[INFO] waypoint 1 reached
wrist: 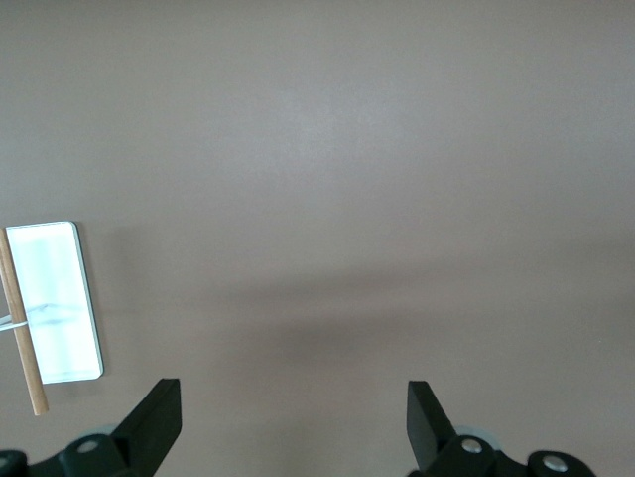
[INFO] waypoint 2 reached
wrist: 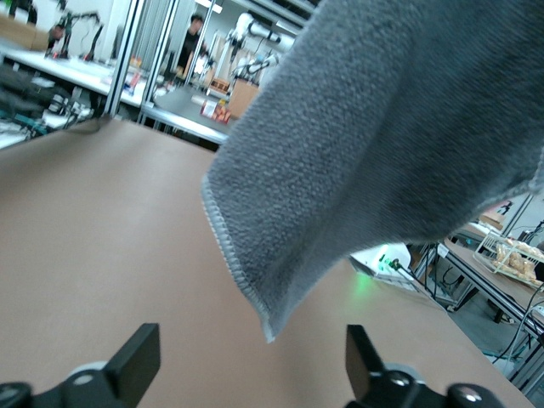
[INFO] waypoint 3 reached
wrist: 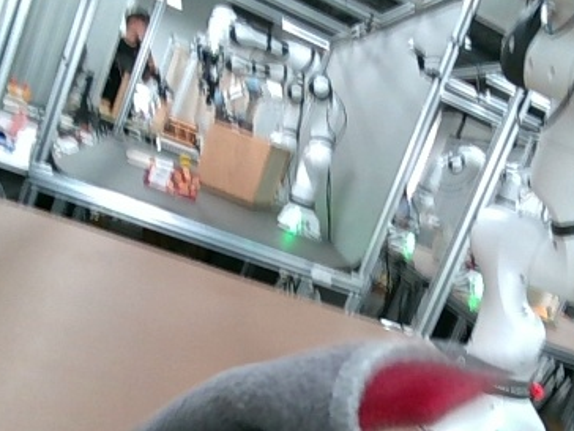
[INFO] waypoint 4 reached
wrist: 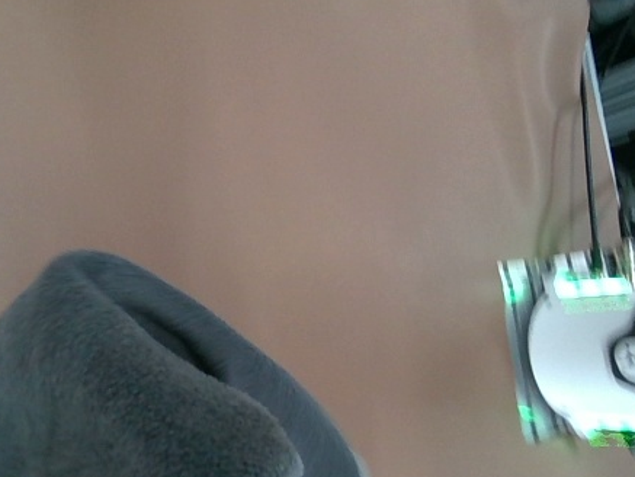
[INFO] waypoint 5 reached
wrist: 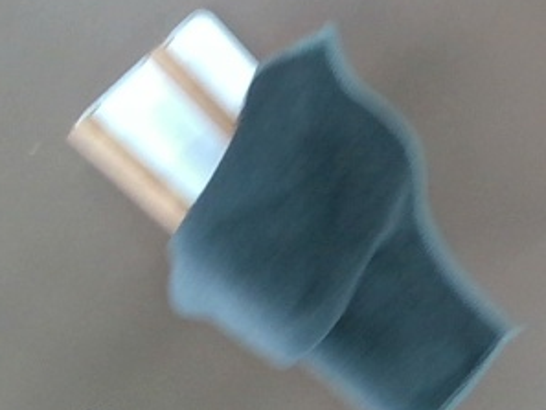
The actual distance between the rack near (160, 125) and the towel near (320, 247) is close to 5.9 in.
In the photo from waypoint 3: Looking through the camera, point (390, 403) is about 5.8 in away.
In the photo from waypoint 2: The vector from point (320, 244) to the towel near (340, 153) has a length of 1.9 in.
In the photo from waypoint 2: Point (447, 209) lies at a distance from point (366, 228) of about 1.5 in.
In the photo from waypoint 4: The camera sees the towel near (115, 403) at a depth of 5.9 in.
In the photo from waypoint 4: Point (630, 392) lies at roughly 22.8 in from the camera.
